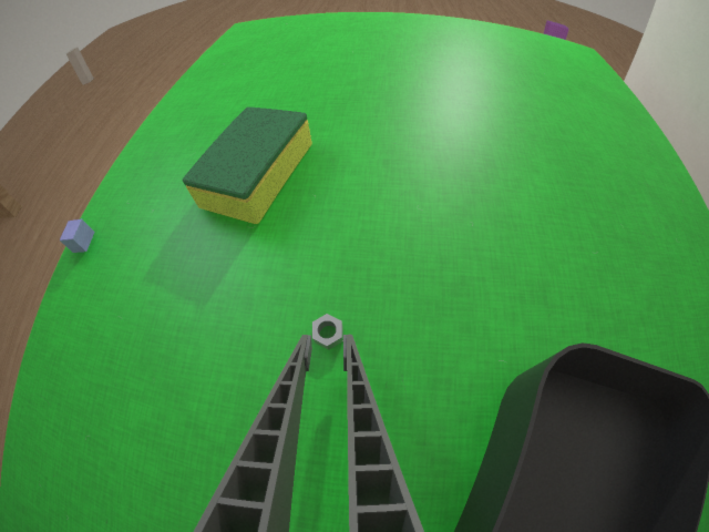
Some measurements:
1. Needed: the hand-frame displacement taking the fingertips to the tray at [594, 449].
Seen from the gripper's frame, the fingertips reach the tray by moving 5.8 inches right, 2.1 inches down and 2.1 inches back.
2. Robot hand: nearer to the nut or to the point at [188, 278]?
Between the point at [188, 278] and the nut, the end-of-arm tool is nearest to the nut.
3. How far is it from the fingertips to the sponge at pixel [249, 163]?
Measured from the fingertips, the sponge at pixel [249, 163] is 5.2 inches away.
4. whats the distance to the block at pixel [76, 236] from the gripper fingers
The gap between the jaw tips and the block at pixel [76, 236] is about 9.3 inches.
